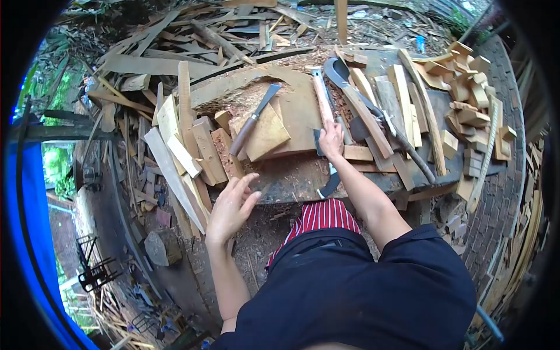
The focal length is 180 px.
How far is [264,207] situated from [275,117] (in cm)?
98.3

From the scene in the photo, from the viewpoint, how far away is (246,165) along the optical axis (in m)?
0.729

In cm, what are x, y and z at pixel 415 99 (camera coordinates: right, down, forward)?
(58.8, -33.7, 57.2)

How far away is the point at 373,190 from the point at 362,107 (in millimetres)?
355

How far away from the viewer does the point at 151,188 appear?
1457 millimetres

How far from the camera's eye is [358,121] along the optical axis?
1.957 feet

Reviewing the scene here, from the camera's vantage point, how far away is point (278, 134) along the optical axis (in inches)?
20.13

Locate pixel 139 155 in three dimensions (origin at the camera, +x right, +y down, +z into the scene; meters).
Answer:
(-1.383, -0.194, 1.331)

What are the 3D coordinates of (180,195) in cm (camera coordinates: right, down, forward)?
(-42.3, 8.4, 65.9)

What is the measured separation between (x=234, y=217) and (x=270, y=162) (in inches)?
17.11

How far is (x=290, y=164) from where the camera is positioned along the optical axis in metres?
0.706

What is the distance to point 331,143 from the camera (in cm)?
49.3

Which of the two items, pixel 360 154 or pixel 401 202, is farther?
pixel 401 202

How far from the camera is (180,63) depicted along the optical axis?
0.570 m

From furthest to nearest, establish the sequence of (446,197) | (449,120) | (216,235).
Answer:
1. (446,197)
2. (449,120)
3. (216,235)

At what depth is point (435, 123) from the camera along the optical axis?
51.8 centimetres

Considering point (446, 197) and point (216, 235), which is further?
point (446, 197)

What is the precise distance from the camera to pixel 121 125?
1126mm

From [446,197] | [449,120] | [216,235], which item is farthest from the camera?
[446,197]

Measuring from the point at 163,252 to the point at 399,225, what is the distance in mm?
1751

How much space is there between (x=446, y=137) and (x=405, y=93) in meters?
0.287

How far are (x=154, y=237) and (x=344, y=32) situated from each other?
7.684ft

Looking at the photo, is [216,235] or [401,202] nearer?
[216,235]
